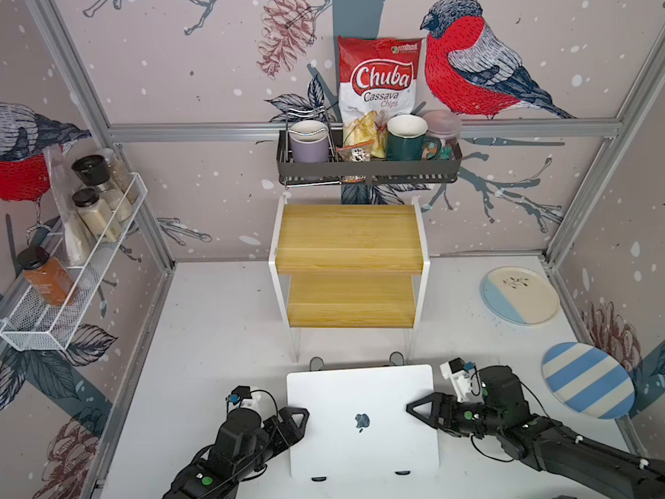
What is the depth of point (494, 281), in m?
1.165
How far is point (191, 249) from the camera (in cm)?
125.4
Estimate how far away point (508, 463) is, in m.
0.726
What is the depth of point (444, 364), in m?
0.838
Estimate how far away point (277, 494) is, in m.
0.826
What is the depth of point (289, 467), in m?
0.822
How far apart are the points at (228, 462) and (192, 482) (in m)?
0.057
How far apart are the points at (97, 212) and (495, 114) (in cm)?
89.8
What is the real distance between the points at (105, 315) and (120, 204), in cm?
28.7
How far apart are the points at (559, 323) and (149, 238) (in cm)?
117.6
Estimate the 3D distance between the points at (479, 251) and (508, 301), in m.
0.228
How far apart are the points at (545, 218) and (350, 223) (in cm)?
71.2
